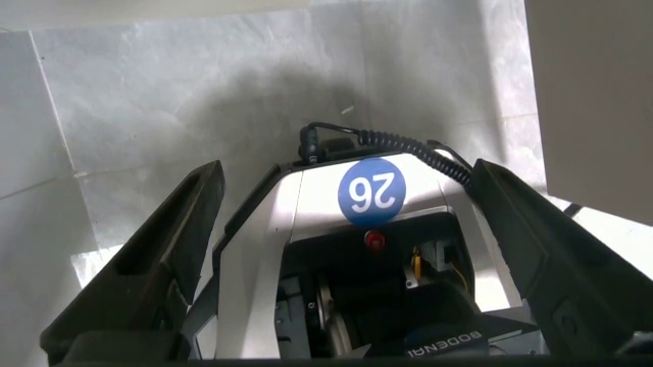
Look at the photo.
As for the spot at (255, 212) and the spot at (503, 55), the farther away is the spot at (503, 55).
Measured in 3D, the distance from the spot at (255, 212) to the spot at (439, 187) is 26.0 centimetres.
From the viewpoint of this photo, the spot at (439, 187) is 47.1 centimetres away.
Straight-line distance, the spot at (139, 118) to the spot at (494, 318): 62.3 centimetres.
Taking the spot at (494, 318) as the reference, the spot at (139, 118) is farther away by 25.9 centimetres.
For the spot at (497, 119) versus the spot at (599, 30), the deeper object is the spot at (497, 119).
